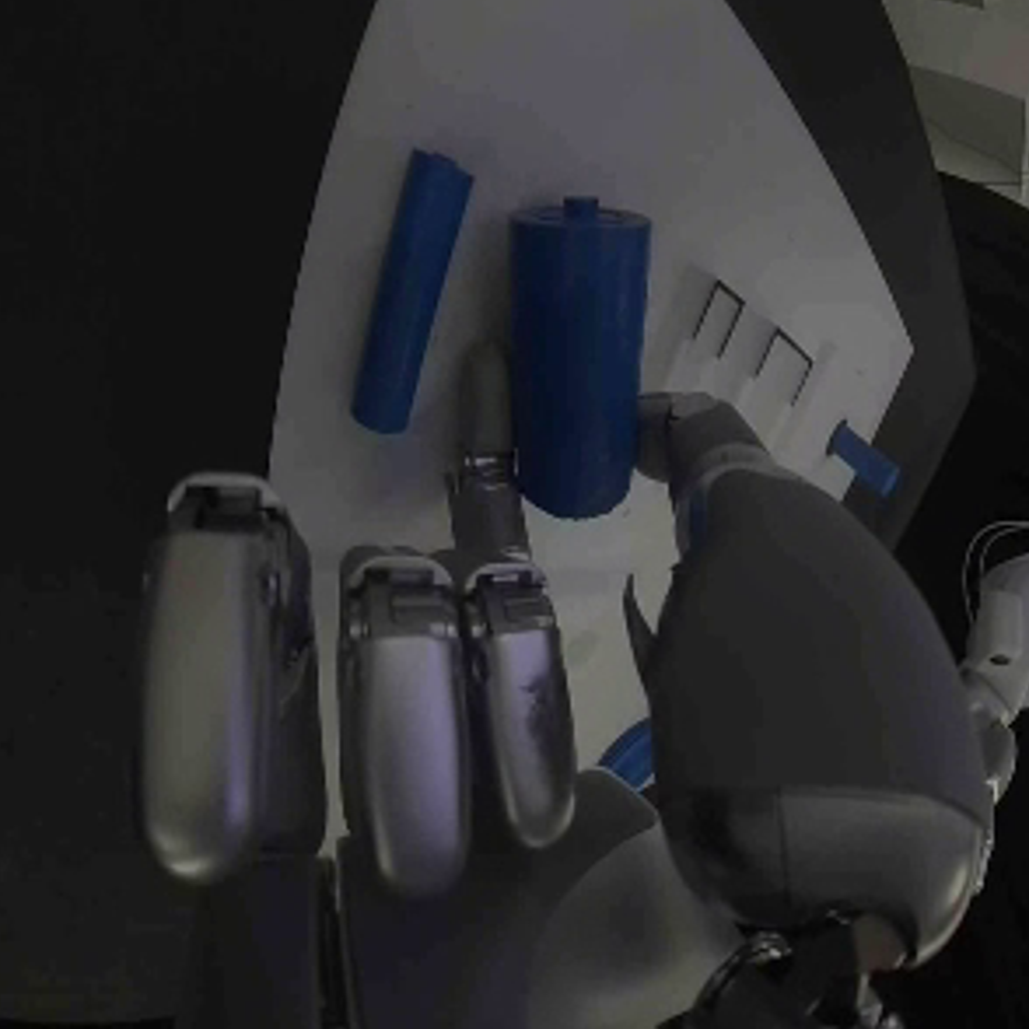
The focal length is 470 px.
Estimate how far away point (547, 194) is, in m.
0.115
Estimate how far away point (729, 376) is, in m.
0.171
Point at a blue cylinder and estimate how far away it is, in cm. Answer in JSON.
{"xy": [579, 274], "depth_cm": 9.8}
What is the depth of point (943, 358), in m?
0.398
